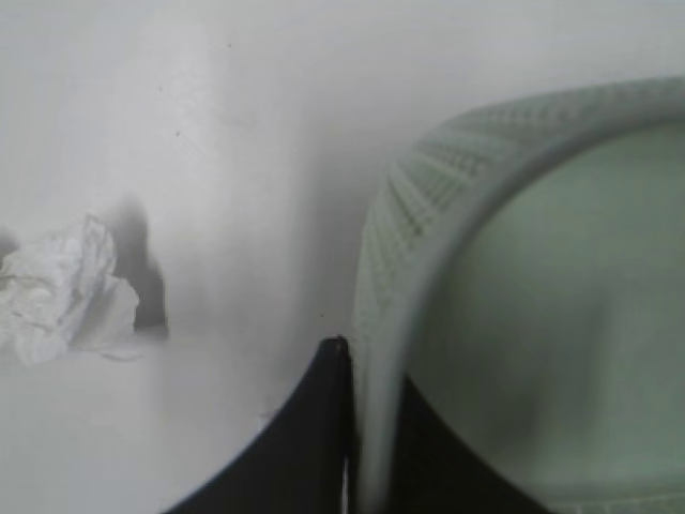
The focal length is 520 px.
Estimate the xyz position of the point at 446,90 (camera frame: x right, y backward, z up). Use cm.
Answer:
(3.2, -16.7, 4.8)

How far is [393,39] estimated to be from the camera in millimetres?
162

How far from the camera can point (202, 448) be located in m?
0.179

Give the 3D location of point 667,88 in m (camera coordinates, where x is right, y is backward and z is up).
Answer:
(0.100, -0.165, 0.048)

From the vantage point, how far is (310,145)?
6.56 inches

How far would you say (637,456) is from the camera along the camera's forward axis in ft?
0.578

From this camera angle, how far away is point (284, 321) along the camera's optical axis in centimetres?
17.5

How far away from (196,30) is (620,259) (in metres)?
0.145

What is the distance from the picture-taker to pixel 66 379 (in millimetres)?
169

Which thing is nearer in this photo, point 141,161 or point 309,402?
point 309,402

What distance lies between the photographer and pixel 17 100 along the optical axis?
0.156m

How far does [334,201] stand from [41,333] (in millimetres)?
92

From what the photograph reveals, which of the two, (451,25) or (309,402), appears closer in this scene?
(309,402)

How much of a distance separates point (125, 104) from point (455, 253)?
0.354 feet

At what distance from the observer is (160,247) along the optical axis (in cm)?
16.8

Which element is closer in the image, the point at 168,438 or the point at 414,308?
the point at 414,308

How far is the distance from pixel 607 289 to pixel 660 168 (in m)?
0.039
